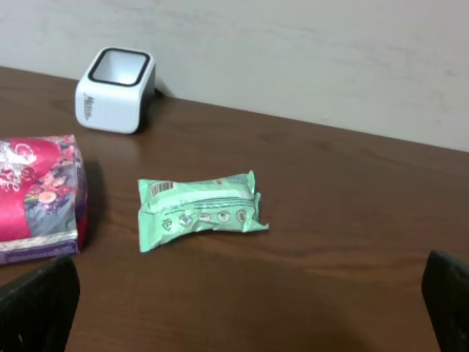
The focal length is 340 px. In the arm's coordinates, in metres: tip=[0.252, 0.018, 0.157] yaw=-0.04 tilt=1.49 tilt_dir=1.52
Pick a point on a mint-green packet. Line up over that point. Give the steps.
Mint-green packet: at (187, 208)
Spot straight below the gripper: below the image
Gap right in the image ≈ -0.040 m
Gap up in the image ≈ 0.193 m
Image right, in the arm's axes = (cos(yaw), sin(yaw)) = (cos(-0.04), sin(-0.04)) = (0.999, -0.040)
Image up, in the arm's axes = (-sin(yaw), cos(yaw)) = (0.040, 0.999)
Move = gap right × image right + gap up × image up = -0.040 × (0.999, -0.040) + 0.193 × (0.040, 0.999) = (-0.032, 0.194) m
New position = tip + move = (0.252, 0.018) + (-0.032, 0.194) = (0.220, 0.212) m
Distance to move = √((-0.032)² + 0.194²) = 0.197 m
Lined up before moving (within 0.02 m)? 0.197 ≥ 0.02, so no
